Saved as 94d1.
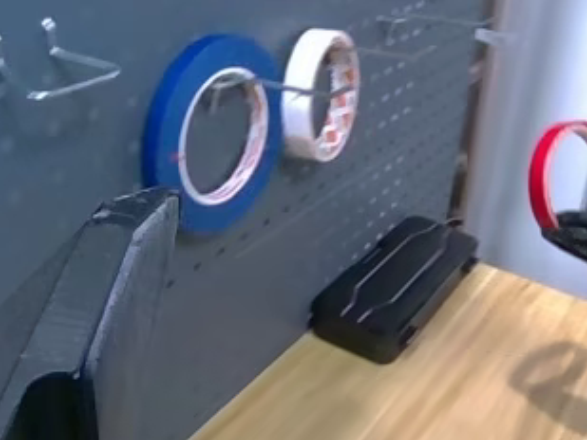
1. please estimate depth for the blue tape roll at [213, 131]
Around 42.5 cm.
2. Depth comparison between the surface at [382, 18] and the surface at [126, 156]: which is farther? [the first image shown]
The surface at [382, 18] is more distant.
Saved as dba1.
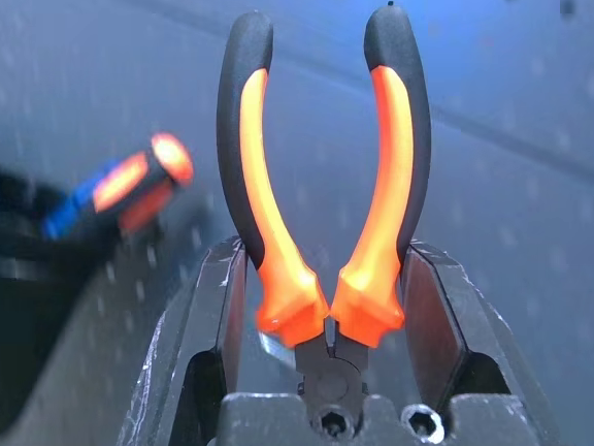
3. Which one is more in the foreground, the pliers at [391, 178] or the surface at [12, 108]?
The pliers at [391, 178] are nearer.
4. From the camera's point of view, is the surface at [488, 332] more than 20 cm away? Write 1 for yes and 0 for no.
0
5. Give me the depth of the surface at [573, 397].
I'd estimate 19.6 cm.
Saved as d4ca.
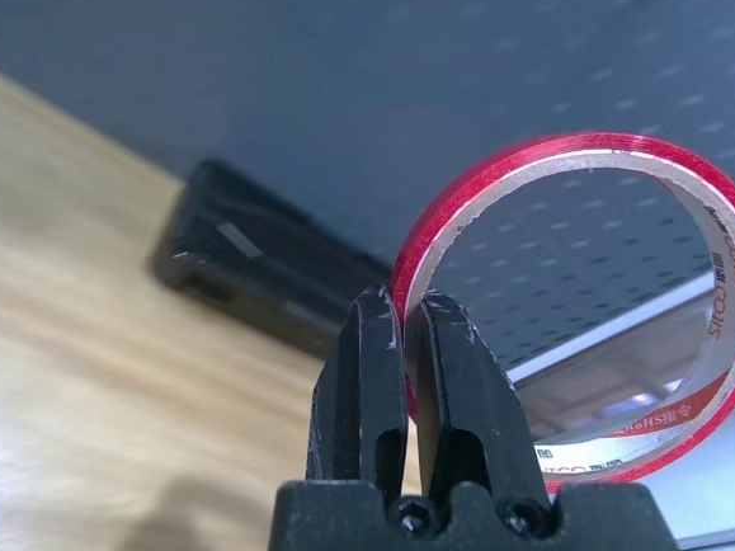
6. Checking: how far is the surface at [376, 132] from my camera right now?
Around 28.9 cm.
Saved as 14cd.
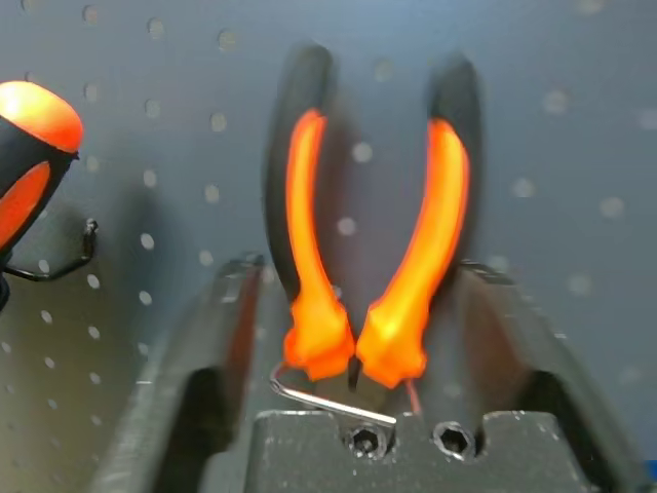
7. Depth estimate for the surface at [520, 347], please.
Around 8.9 cm.
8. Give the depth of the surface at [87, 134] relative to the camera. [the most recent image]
Approximately 15.8 cm.
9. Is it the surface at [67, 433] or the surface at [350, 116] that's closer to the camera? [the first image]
the surface at [67, 433]
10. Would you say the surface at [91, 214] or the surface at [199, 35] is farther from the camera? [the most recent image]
That would be the surface at [91, 214].
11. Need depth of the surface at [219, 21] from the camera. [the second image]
Its depth is about 23.1 cm.
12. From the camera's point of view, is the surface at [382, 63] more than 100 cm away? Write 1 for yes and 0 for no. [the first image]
0
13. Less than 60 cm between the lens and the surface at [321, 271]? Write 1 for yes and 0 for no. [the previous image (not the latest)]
1
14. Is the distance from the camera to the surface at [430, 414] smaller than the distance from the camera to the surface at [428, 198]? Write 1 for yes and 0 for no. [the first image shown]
1
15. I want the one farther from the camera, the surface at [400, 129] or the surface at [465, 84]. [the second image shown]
The surface at [465, 84] is the more distant one.
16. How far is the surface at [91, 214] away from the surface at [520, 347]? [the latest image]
Somewhere around 16.2 cm.
